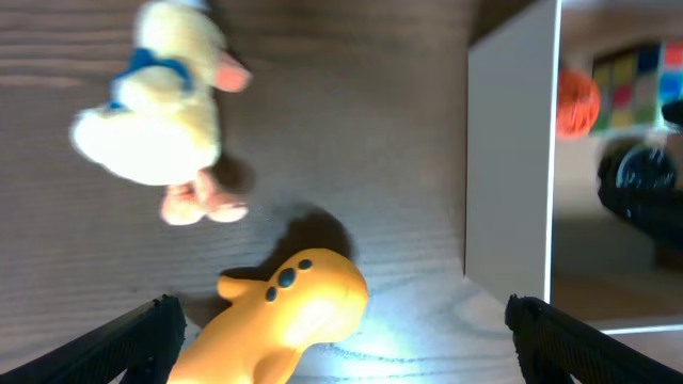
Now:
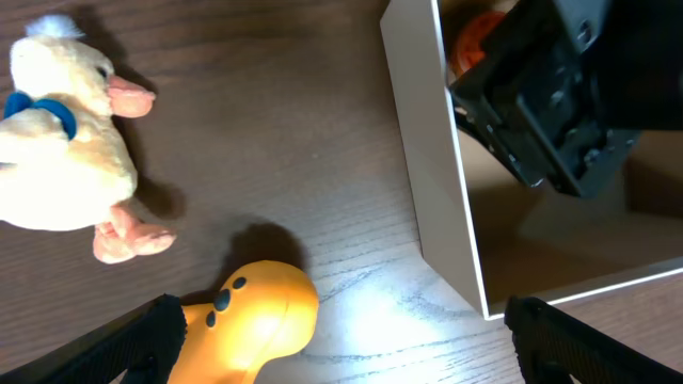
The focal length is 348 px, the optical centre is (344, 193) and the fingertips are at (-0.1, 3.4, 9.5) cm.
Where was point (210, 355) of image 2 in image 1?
[262, 329]
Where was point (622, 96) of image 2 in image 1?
out of view
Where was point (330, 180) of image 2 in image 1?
[390, 185]
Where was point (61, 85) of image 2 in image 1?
[182, 49]
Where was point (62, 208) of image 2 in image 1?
[157, 162]
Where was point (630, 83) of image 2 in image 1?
out of view
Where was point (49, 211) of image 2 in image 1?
[147, 163]
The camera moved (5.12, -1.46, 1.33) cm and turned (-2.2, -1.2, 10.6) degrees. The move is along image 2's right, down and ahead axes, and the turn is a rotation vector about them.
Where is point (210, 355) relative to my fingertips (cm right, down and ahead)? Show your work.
Match in image 1: (262, 329)
Lens distortion: small
With the camera's turn undone = (262, 329) rotated by (2.2, 1.2, -10.6) degrees = (295, 325)
Shift in x = 295 - 210 = 85 px
Pixels from centre = 295 - 344 = -49 px
Depth = (focal length * move right - pixels from centre * move ahead) / shift = (348 * 5.12 - (-49) * 1.33) / 85 = (1781.76 - (-65.17)) / 85 = 1846.93 / 85 = 21.7 cm
Right of the camera: about -8.5 cm
Down from the camera: about 10.3 cm
Offset = (right, down, depth) - fingertips = (-8.5, 10.3, 21.7) - (-0.1, 3.4, 9.5) = (-8.4, 6.9, 12.2) cm
Would the fingertips close on that exact spot? no
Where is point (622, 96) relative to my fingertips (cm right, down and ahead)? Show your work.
Match in image 1: out of view, so can't triangulate
Estimated depth: about 12.2 cm
Right of the camera: about 9.9 cm
Down from the camera: about -3.4 cm
Offset = (right, down, depth) - fingertips = (9.9, -3.4, 12.2) - (-0.1, 3.4, 9.5) = (10.0, -6.8, 2.7) cm
Would the fingertips close on that exact spot? no
